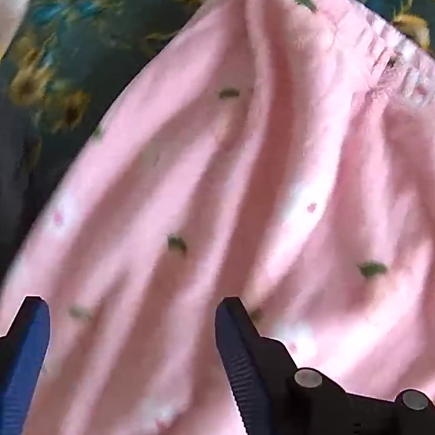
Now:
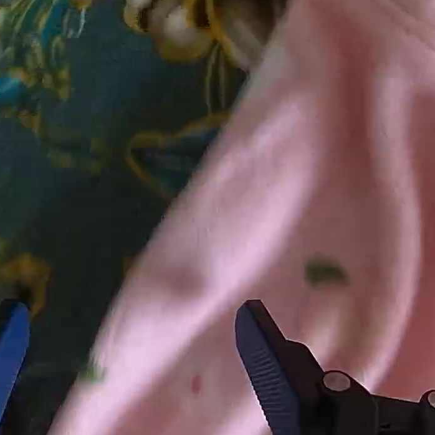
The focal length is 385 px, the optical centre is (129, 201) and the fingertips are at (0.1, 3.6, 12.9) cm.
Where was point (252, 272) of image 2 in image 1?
[192, 88]
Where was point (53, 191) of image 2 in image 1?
[102, 58]
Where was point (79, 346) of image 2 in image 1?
[93, 124]
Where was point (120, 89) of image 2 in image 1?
[146, 12]
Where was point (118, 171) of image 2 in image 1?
[137, 50]
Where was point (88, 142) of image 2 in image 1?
[125, 35]
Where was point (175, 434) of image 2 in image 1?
[138, 193]
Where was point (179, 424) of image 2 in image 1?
[141, 185]
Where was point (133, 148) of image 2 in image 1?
[147, 39]
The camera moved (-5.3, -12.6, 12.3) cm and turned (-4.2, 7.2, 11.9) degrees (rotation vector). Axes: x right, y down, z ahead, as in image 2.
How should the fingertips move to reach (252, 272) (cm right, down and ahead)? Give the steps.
In image 1: (192, 88)
Lens distortion: small
Corrected for the turn = (192, 88) rotated by (4.2, -7.2, -11.9) degrees = (116, 52)
Parallax in y = 52 - 272 = -220 px
Pixels from centre = 52 - 201 = -149 px
Depth = (focal length × move down - pixels from centre × move ahead) / parallax = (385 × (-12.6) - (-149) × 12.3) / (-220) = (-4851 - (-1832.7)) / (-220) = -3018.3 / (-220) = 13.7 cm
Right of the camera ≈ 4.6 cm
Down from the camera ≈ 2.7 cm
Offset = (right, down, depth) - fingertips = (4.6, 2.7, 13.7) - (0.1, 3.6, 12.9) = (4.5, -0.9, 0.8) cm
If I closed now, would that point be between the fingertips? maybe
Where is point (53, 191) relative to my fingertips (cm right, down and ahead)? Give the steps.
In image 1: (102, 58)
Lens distortion: too large to triangulate
Estimated depth ≈ 16.9 cm
Right of the camera = (x - centre x) × depth / focal length = (53 - 129) × 16.9 / 385 = -3.3 cm
Down from the camera = (y - centre y) × depth / focal length = (191 - 201) × 16.9 / 385 = -0.4 cm
Offset = (right, down, depth) - fingertips = (-3.3, -0.4, 16.9) - (0.1, 3.6, 12.9) = (-3.4, -4.0, 4.0) cm
If I closed now, would that point be between the fingertips? no
